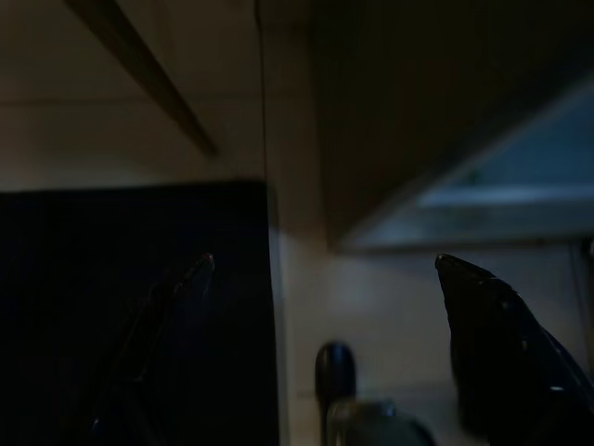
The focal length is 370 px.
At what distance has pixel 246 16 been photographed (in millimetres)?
773

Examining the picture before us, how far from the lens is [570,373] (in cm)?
6.5

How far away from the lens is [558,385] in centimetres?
6.4

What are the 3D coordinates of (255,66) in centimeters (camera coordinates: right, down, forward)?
(-8.7, -31.9, 75.1)

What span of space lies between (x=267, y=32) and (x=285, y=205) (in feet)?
1.222

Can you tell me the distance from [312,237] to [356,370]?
0.812ft

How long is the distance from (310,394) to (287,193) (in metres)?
0.360

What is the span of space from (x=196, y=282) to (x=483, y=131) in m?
0.136

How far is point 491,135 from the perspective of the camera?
0.536 ft

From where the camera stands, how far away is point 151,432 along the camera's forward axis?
7.1cm

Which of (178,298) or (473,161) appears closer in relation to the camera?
(178,298)

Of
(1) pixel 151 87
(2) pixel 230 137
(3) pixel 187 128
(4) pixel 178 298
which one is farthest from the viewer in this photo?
(2) pixel 230 137

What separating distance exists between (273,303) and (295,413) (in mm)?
190

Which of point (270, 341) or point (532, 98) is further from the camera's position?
point (270, 341)

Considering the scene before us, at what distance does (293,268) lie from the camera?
0.675 meters

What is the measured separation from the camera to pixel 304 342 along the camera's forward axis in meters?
0.656

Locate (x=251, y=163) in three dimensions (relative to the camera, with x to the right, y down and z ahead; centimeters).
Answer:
(-8.9, -11.5, 70.6)

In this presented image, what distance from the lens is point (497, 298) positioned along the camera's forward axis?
0.080 meters

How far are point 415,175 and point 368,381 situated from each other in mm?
520

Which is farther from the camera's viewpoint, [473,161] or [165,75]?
[165,75]

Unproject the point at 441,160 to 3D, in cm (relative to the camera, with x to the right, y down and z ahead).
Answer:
(7.6, -3.4, 19.8)

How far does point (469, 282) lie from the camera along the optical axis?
92 millimetres

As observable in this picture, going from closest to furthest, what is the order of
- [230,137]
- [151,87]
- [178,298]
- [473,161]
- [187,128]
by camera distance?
[178,298]
[473,161]
[151,87]
[187,128]
[230,137]
